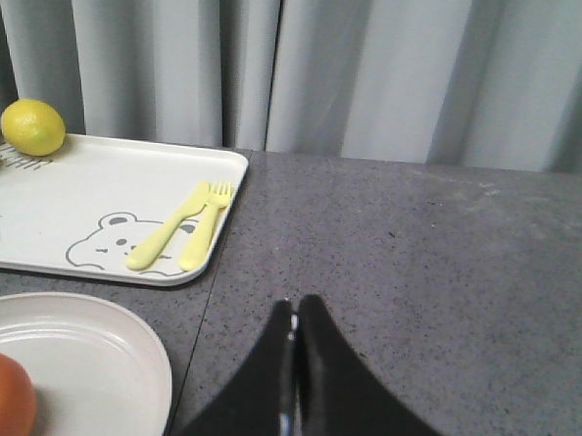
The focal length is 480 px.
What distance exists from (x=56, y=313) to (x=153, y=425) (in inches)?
4.93

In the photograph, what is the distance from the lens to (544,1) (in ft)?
1.909

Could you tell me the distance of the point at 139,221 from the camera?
1.586 ft

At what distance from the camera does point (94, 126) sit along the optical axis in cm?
67.0

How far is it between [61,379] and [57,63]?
48.8 cm

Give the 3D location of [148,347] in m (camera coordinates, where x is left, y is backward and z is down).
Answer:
(0.095, -0.326, 0.086)

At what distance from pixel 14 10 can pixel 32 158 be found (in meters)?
0.191

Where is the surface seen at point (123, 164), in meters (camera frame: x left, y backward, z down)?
(0.203, -0.588, -0.066)

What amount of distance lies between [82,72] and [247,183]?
0.270 meters

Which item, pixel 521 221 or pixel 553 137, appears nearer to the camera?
pixel 521 221

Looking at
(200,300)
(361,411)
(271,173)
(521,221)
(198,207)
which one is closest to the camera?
(361,411)

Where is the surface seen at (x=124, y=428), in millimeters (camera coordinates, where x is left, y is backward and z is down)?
(100, -297, 126)

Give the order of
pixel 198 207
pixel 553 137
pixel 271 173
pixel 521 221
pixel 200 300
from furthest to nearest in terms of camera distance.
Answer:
pixel 553 137 > pixel 271 173 > pixel 521 221 > pixel 198 207 > pixel 200 300

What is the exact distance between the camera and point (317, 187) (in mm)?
581

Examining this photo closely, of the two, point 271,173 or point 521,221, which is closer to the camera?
point 521,221

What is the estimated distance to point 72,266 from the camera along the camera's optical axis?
0.405m

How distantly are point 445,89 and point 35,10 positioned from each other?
0.533 metres

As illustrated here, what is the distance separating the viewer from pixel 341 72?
0.645 metres

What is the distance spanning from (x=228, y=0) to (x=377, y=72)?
211 millimetres

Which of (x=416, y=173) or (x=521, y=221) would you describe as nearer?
(x=521, y=221)

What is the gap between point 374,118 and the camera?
0.668 meters

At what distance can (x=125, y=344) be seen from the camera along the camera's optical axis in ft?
1.111

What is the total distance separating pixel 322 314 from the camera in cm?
10.4
